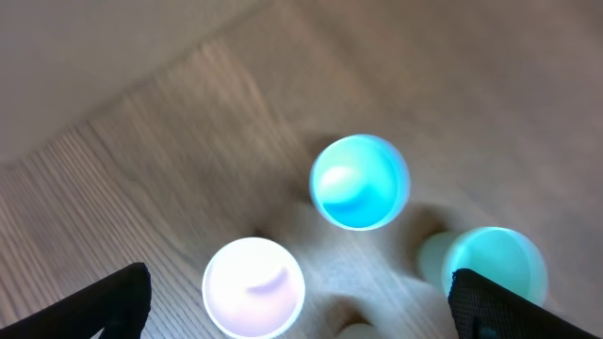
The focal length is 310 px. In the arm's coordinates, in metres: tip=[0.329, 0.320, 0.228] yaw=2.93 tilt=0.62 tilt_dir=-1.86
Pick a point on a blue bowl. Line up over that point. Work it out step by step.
Blue bowl: pixel (359, 175)
Going straight down, the gripper lands at: (288, 238)
Offset right in the picture: about 0.075 m
Offset up in the picture: about 0.067 m
Picture right, in the arm's axes = (cos(yaw), sin(yaw)) = (cos(2.93), sin(2.93)) = (-0.978, 0.210)
Picture up, in the arm's axes = (-sin(yaw), cos(yaw)) = (-0.210, -0.978)
Move = offset right * picture right + offset up * picture up = 0.075 * (-0.978, 0.210) + 0.067 * (-0.210, -0.978) = (-0.087, -0.050) m
Goal = tip + move = (0.329, 0.320) + (-0.087, -0.050) = (0.242, 0.270) m
Distance to move = sqrt((-0.087)^2 + (-0.050)^2) = 0.100 m
Lined up before the move (within 0.02 m)? 0.100 >= 0.02, so no
